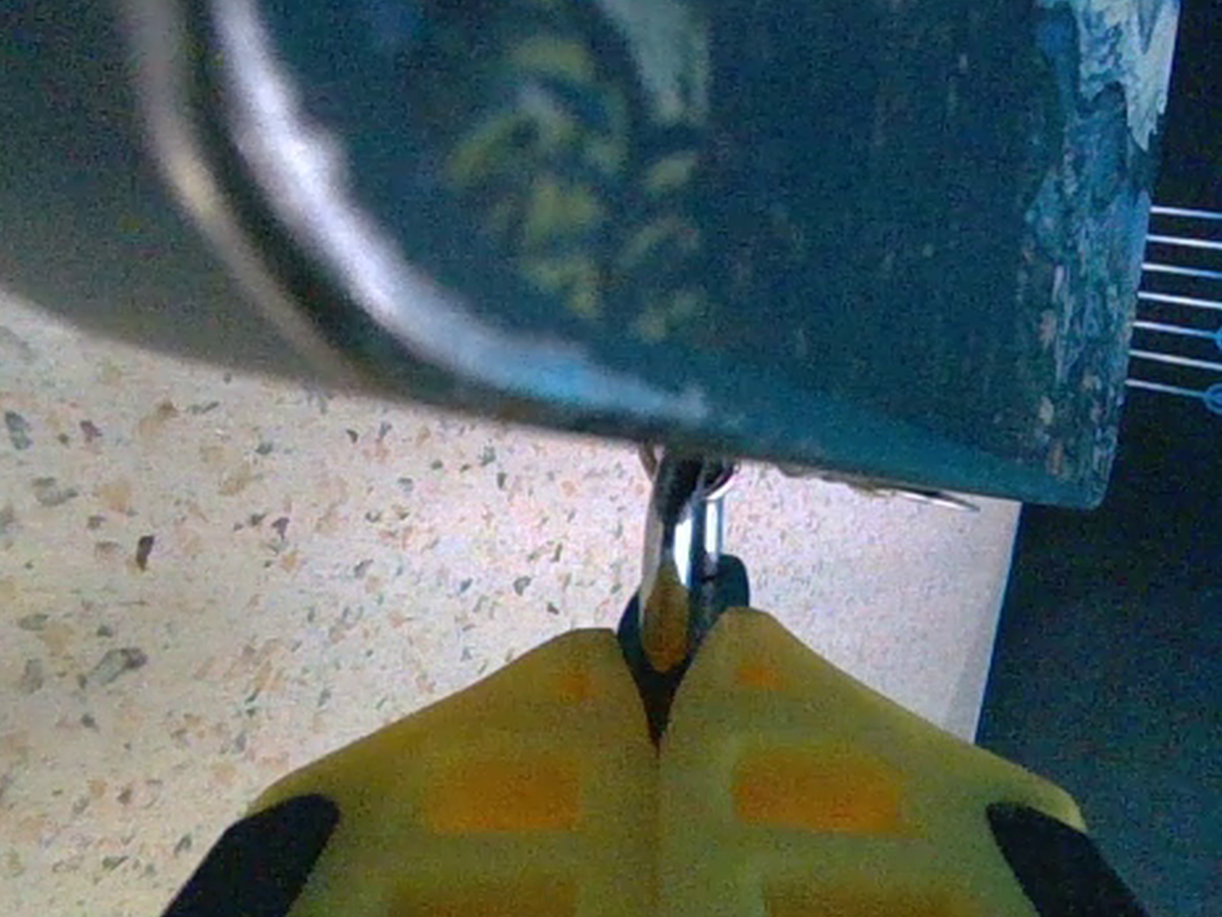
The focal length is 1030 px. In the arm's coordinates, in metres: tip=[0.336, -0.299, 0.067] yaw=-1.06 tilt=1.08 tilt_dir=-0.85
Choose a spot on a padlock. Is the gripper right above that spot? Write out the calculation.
Padlock: at (668, 608)
Going straight down, the gripper lands at: (253, 541)
Error right in the picture ≈ -0.004 m
Error up in the picture ≈ 0.010 m (measured in the arm's xy plane; from this camera angle, the point appears below the landing spot)
Picture right, in the arm's axes = (cos(yaw), sin(yaw)) = (cos(-1.06), sin(-1.06)) = (0.489, -0.872)
Picture up, in the arm's axes = (-sin(yaw), cos(yaw)) = (0.872, 0.489)
Move = error right · picture right + error up · picture up = -0.004 · (0.489, -0.872) + 0.010 · (0.872, 0.489) = (0.007, 0.008) m
Goal = tip + move = (0.336, -0.299) + (0.007, 0.008) = (0.343, -0.291) m
Distance to move = √(0.007² + 0.008²) = 0.011 m
Lined up (within 0.02 m)? 0.011 < 0.02, so yes
